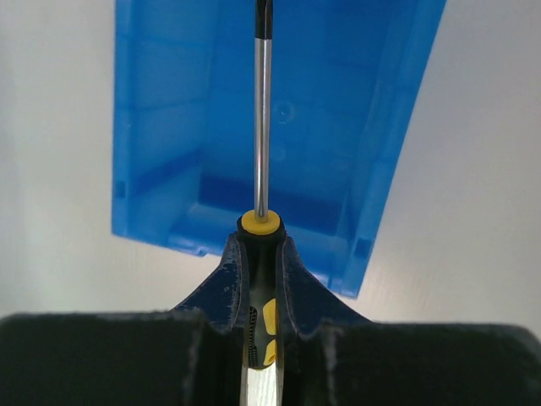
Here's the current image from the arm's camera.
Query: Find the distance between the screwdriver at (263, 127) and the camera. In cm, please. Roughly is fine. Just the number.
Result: 12
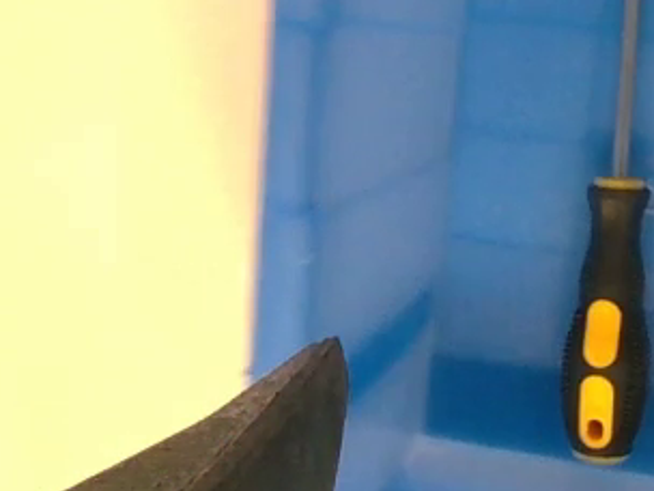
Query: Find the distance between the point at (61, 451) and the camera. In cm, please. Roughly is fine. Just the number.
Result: 36
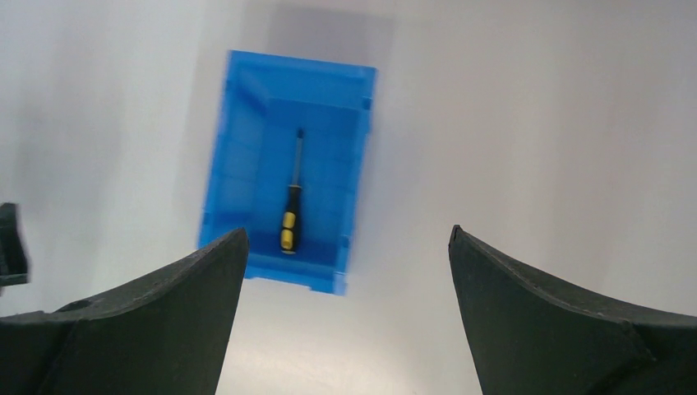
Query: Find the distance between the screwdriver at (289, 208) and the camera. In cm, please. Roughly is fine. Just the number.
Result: 44
